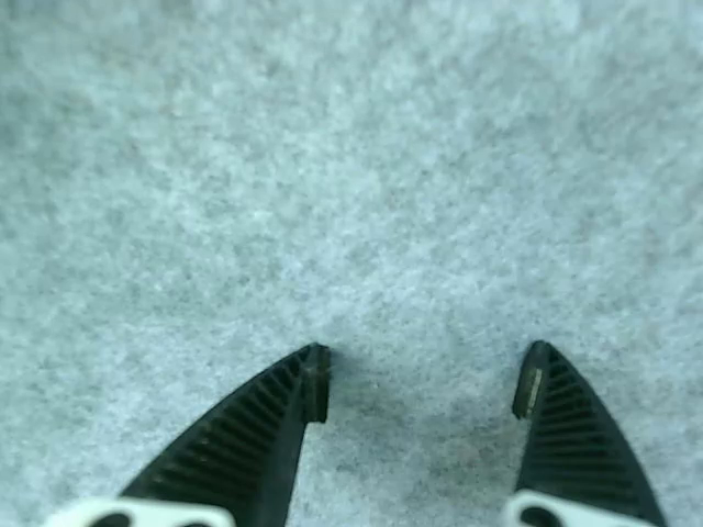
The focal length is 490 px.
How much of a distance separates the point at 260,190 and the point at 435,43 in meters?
0.042

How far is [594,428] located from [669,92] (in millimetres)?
62

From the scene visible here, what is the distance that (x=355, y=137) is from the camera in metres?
0.093

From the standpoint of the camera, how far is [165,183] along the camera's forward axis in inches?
3.85

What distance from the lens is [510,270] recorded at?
0.345 feet

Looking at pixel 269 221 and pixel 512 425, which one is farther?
pixel 512 425

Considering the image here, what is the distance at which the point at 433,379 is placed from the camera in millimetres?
119

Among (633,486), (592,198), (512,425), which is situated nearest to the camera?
(633,486)

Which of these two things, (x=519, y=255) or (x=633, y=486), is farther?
(x=519, y=255)

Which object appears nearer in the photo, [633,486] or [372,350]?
[633,486]

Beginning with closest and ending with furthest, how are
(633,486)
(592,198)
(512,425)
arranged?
(633,486) → (592,198) → (512,425)

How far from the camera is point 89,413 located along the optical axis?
0.125 metres

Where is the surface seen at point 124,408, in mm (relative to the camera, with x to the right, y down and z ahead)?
(-59, 36, 124)

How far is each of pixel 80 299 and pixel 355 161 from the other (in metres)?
0.068

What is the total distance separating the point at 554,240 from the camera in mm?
102

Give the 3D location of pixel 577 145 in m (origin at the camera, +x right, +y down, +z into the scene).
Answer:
(0.040, -0.022, 0.093)

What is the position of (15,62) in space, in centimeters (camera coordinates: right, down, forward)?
(-6.2, -3.6, 8.8)

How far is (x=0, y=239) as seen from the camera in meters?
0.104

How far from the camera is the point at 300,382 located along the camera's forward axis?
0.328ft

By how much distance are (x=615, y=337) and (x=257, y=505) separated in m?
0.084

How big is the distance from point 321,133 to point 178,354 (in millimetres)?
62

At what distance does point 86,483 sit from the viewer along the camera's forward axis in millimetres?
136

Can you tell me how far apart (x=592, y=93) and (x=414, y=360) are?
0.218ft
